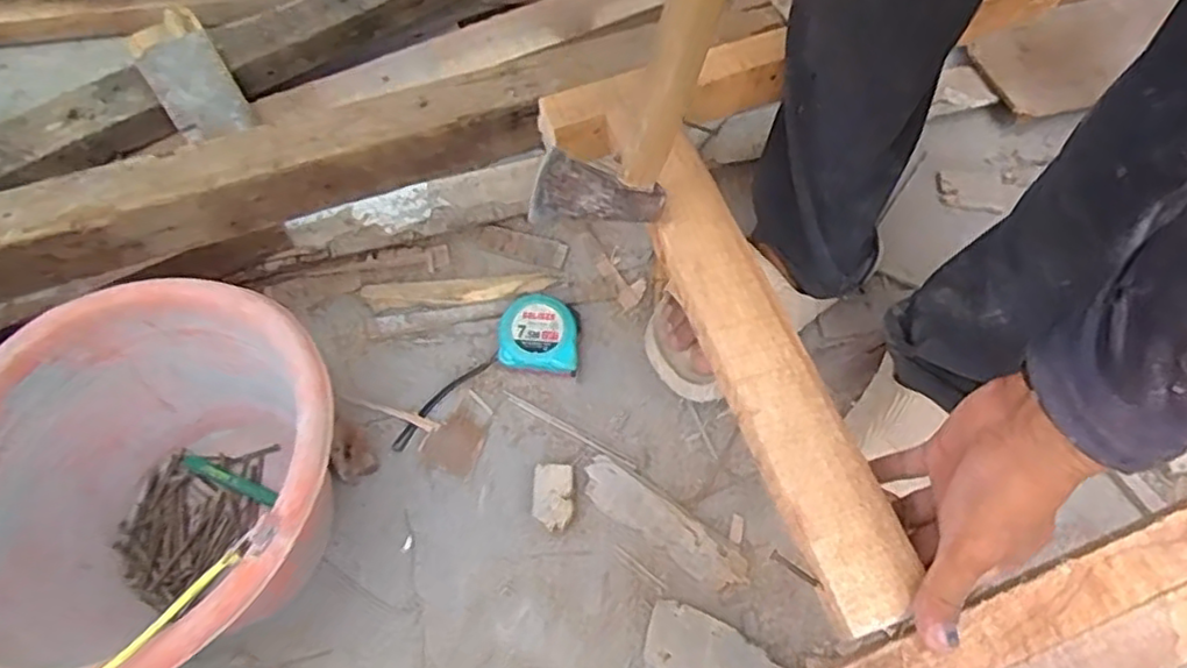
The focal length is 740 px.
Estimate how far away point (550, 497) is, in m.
0.66
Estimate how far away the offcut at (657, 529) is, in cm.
67.4
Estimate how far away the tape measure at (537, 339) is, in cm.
74.4
